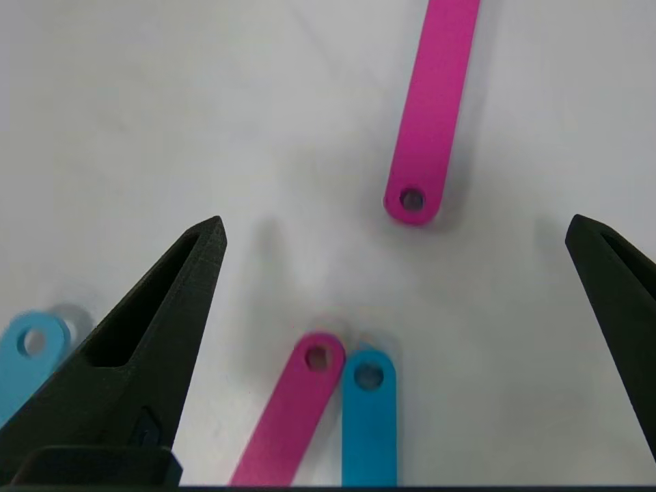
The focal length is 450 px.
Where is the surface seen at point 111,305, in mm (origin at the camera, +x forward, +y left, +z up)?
(164, 77, -21)

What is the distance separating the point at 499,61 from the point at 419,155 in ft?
0.201

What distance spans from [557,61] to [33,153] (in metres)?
0.212

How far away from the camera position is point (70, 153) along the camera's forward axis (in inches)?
7.03

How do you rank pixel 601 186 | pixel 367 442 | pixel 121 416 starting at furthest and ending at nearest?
1. pixel 601 186
2. pixel 367 442
3. pixel 121 416

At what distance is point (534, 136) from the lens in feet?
0.558

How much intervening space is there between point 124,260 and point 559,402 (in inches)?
6.41

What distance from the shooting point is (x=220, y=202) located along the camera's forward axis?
17.1 cm

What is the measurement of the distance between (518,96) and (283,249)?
4.42 inches

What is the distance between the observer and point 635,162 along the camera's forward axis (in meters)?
0.165

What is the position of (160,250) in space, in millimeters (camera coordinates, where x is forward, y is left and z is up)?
(168, 61, -2)

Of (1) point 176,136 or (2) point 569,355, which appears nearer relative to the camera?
(2) point 569,355

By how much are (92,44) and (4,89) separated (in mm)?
38

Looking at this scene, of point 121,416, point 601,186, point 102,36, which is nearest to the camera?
point 121,416

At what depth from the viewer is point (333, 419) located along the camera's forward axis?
0.151 meters

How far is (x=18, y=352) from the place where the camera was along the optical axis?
150 mm

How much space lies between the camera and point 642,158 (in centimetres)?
16.6

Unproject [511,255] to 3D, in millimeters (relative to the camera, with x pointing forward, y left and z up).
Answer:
(160, -68, -4)

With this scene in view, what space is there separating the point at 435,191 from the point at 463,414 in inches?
3.05

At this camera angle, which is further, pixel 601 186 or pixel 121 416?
pixel 601 186

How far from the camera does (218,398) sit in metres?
0.154

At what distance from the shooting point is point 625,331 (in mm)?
92
